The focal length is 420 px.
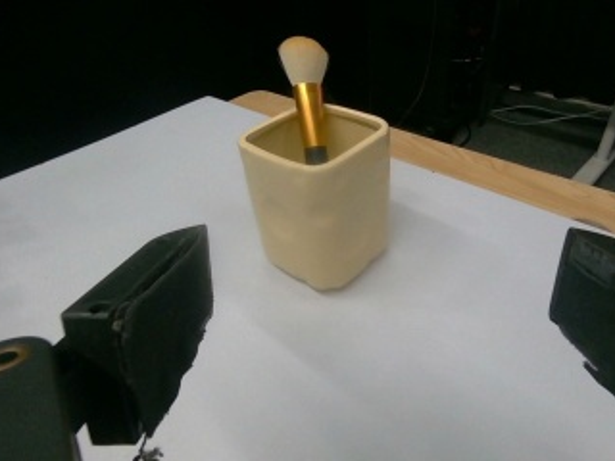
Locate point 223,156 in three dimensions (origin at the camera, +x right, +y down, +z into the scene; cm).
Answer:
(-9.8, -8.7, 50.3)

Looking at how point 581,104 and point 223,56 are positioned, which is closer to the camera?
point 223,56

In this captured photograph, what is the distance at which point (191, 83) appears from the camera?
50.26 inches

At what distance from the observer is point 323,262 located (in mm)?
286

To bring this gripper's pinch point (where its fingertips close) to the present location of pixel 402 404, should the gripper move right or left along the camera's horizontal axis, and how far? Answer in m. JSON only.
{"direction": "right", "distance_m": 0.038}

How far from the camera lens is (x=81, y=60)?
1.04m

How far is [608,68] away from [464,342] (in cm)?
200.3

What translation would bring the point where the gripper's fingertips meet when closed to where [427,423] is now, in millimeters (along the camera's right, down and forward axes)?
(50, 102, 118)

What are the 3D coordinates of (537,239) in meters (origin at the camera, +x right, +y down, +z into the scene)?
(0.190, 0.007, 0.331)

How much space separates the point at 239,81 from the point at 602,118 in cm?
153.7

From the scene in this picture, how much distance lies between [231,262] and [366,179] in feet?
0.47

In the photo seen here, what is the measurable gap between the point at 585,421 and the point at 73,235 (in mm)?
431

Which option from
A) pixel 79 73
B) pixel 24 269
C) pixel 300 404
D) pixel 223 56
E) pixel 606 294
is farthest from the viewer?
pixel 223 56

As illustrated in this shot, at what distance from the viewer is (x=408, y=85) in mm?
1570

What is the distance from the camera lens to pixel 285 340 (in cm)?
28.6

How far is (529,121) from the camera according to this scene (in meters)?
1.80

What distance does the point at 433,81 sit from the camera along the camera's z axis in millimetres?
1531

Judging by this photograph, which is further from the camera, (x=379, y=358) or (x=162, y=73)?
(x=162, y=73)

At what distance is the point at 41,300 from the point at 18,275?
48mm

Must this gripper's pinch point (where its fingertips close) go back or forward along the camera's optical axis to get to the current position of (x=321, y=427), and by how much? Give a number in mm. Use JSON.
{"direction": "forward", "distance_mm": 124}

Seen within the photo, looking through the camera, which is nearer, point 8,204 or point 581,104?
point 8,204

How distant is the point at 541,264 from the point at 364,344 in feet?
0.51

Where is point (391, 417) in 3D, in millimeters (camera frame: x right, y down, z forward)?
(48, 107, 235)

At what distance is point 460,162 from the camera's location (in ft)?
1.55

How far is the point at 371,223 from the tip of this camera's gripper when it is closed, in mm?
190

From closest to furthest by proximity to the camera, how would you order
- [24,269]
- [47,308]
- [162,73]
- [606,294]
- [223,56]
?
[606,294] → [47,308] → [24,269] → [162,73] → [223,56]

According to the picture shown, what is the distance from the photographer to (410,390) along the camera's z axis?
245 millimetres
